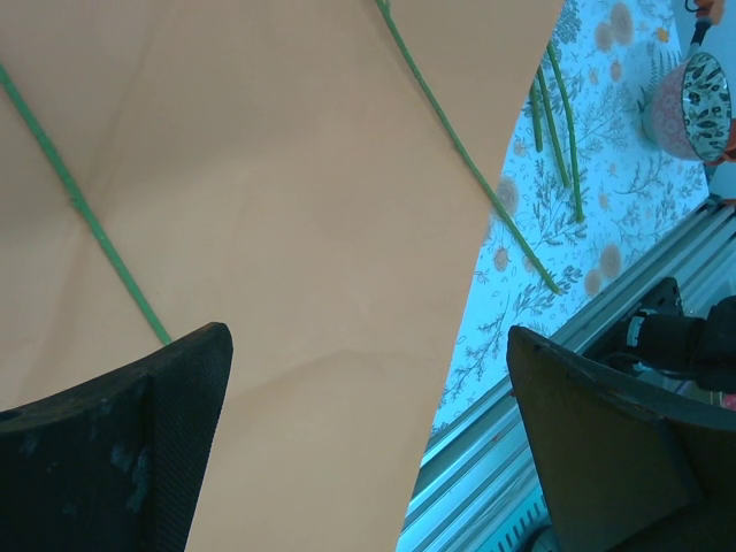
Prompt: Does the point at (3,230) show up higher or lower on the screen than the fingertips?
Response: The point at (3,230) is higher in the picture.

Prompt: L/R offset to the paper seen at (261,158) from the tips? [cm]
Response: My estimate is 7.0 cm to the left.

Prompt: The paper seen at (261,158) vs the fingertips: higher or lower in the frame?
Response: The paper seen at (261,158) is higher in the frame.

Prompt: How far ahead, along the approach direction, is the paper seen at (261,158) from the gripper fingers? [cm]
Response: Estimated 16.5 cm.

